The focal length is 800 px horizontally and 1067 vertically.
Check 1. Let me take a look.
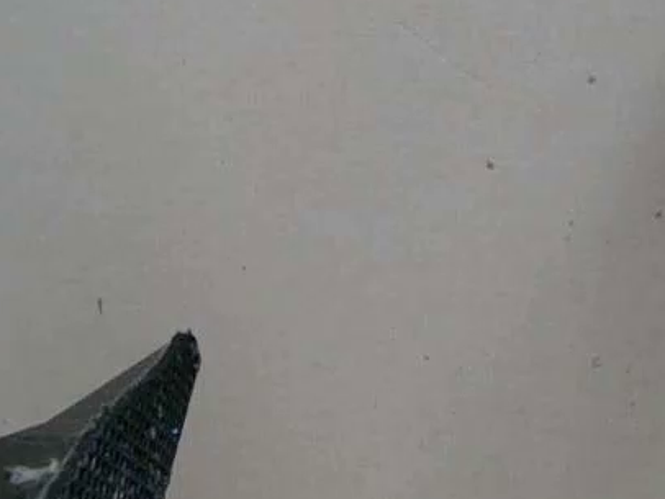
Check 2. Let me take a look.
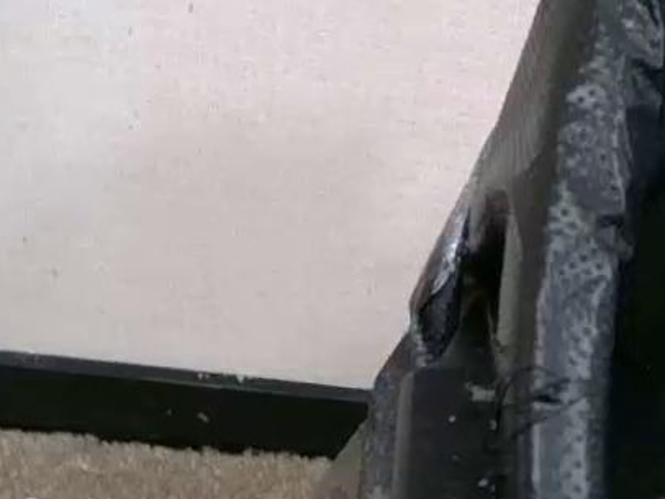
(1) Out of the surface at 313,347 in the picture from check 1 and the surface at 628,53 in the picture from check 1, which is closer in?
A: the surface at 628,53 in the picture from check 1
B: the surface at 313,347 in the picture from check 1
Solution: A
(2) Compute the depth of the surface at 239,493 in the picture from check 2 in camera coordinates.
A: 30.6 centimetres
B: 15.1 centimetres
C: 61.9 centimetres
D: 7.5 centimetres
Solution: C
